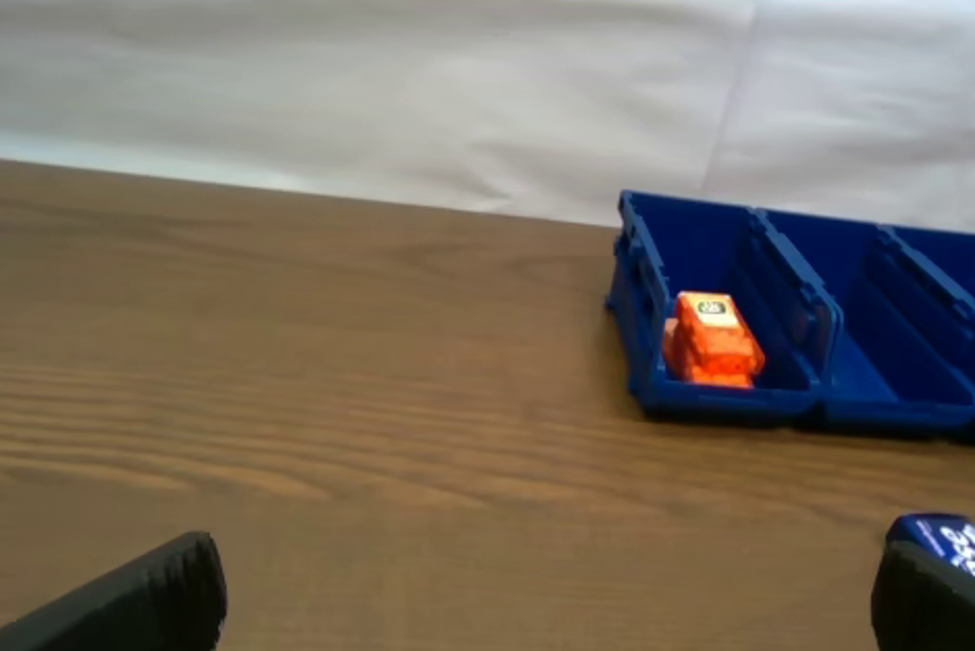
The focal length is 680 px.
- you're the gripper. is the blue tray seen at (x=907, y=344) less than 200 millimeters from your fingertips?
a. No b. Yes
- a
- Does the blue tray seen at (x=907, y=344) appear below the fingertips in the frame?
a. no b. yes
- a
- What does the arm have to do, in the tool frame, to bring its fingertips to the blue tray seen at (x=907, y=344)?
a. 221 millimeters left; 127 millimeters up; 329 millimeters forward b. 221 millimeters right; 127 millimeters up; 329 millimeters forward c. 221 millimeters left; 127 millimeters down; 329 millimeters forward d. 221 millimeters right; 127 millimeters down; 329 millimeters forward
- d
